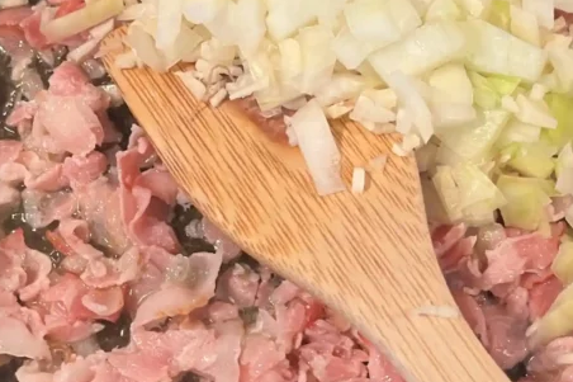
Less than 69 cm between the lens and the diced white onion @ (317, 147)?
yep
